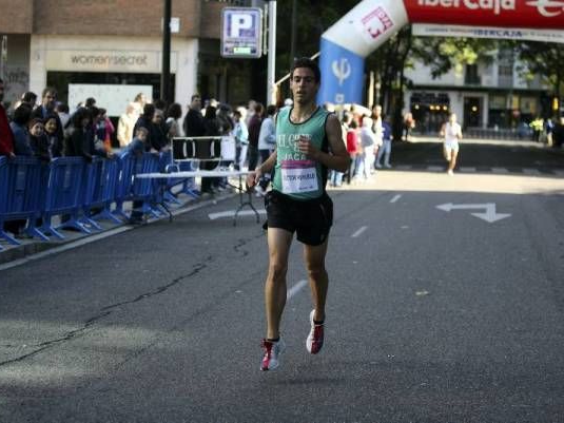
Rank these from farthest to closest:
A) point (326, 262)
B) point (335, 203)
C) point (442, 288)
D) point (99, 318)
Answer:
1. point (335, 203)
2. point (326, 262)
3. point (442, 288)
4. point (99, 318)

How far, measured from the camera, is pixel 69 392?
664 centimetres

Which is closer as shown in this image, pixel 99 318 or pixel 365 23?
pixel 99 318

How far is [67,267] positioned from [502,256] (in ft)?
15.7

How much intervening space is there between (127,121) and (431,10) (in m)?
13.0

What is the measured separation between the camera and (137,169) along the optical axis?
60.8 feet

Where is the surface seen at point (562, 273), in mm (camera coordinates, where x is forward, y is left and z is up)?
(12514, -2794, -620)

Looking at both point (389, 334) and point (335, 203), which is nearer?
point (389, 334)

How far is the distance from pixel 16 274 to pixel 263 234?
493 centimetres

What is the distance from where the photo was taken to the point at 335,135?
24.2 ft

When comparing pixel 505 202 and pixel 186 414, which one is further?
pixel 505 202

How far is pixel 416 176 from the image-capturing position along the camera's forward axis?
109ft

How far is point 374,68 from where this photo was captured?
54570 millimetres

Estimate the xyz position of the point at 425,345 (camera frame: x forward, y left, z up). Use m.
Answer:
(8.24, -0.94, -0.88)

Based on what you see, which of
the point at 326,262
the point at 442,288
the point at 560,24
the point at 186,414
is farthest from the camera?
the point at 560,24

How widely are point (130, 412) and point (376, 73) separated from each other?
57932 millimetres

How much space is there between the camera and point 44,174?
1463 cm

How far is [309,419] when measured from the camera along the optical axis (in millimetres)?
6097

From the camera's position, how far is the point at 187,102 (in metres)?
45.7

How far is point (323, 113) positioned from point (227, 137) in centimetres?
1497

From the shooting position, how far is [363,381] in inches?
277

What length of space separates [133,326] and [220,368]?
1.77m

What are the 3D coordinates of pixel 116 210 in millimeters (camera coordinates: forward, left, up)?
(18203, 2394, 15)
